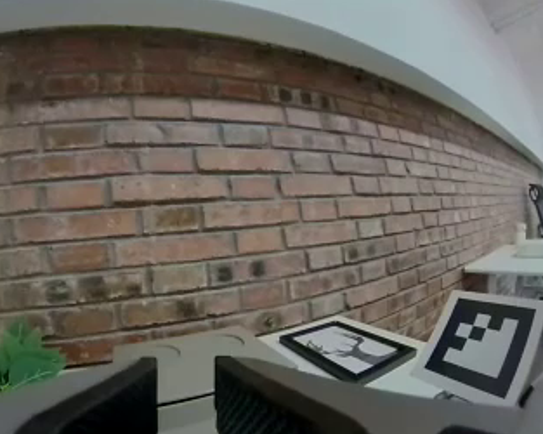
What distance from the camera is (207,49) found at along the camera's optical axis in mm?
555

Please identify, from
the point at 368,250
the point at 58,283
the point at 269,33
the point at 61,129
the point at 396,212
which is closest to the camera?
the point at 58,283

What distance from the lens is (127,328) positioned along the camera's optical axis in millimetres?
401

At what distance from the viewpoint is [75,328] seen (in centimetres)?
34.9

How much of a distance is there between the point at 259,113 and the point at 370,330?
53.4cm

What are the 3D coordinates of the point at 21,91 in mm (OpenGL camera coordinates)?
(-460, 264, -328)

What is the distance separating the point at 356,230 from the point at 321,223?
12.6cm

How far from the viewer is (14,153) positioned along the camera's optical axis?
1.045 ft

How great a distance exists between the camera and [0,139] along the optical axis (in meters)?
0.30

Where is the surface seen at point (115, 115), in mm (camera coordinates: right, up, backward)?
(-291, 207, -430)

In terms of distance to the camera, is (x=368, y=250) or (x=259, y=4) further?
(x=368, y=250)

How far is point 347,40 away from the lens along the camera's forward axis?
0.62 meters

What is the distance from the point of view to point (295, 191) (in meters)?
0.63

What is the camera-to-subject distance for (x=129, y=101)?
44.7cm

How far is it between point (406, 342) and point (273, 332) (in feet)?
0.89

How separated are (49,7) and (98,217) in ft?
1.34

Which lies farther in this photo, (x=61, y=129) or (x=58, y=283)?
(x=61, y=129)

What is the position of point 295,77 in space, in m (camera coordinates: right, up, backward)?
(0.080, 0.374, -0.687)

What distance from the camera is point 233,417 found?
0.275 ft

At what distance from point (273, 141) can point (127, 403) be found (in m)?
0.60

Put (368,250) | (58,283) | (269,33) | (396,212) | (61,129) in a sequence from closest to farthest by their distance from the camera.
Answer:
(58,283)
(61,129)
(269,33)
(368,250)
(396,212)

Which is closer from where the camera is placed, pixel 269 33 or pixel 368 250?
pixel 269 33

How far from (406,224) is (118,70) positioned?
919 mm
